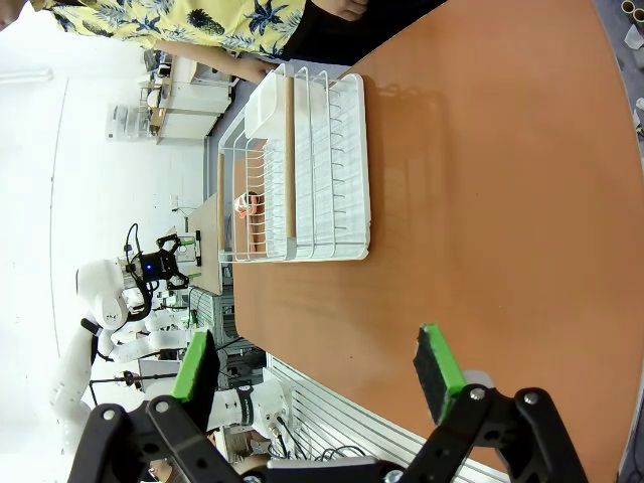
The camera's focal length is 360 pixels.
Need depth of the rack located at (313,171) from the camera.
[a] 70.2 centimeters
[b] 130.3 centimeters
a
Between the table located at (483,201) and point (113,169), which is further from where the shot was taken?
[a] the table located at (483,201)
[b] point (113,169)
b
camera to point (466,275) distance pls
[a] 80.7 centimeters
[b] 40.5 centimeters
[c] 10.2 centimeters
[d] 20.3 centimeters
b
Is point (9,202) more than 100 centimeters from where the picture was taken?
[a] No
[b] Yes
b
